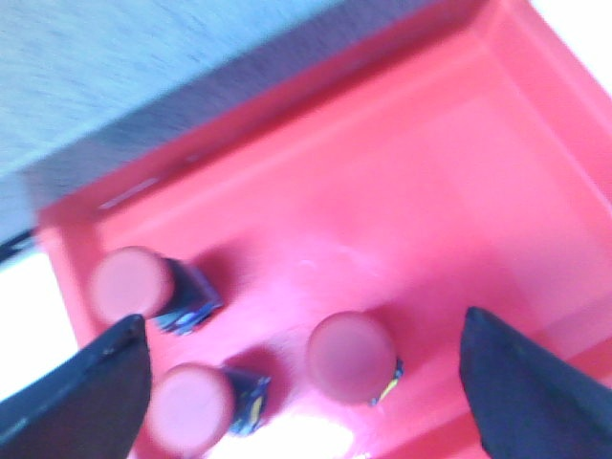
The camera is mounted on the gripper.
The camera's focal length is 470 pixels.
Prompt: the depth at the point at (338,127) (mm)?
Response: roughly 311 millimetres

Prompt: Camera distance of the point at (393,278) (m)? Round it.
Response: roughly 0.28 metres

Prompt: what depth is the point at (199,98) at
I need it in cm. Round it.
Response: roughly 24 centimetres

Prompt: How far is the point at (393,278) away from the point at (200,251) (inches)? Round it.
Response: roughly 5 inches

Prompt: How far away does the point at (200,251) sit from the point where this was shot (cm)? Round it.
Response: roughly 30 centimetres

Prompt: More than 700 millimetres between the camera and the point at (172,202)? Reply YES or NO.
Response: NO

